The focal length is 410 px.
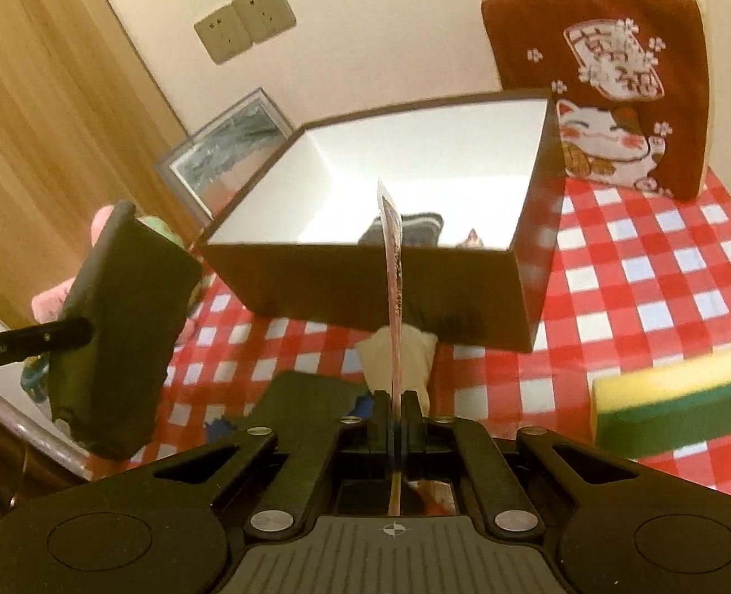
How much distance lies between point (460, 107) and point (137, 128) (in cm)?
55.3

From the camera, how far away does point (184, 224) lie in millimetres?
721

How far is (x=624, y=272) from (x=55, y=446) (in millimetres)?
721

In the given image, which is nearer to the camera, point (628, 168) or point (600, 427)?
point (600, 427)

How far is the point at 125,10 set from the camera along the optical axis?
1.767 feet

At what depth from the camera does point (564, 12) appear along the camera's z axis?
288 millimetres

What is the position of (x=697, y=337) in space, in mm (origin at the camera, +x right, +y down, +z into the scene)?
(267, 32, 257)

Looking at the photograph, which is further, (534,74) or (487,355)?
(534,74)

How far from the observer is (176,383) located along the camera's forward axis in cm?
48.2

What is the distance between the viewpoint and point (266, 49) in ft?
1.950

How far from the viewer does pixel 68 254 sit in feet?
1.613

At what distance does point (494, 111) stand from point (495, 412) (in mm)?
321

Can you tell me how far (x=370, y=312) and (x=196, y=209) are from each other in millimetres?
389

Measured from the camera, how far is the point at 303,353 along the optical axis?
1.413 feet

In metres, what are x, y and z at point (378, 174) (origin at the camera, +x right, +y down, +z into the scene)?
(0.016, -0.173, 0.570)

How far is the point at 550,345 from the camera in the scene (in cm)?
31.9

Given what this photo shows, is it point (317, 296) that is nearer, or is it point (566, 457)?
point (566, 457)
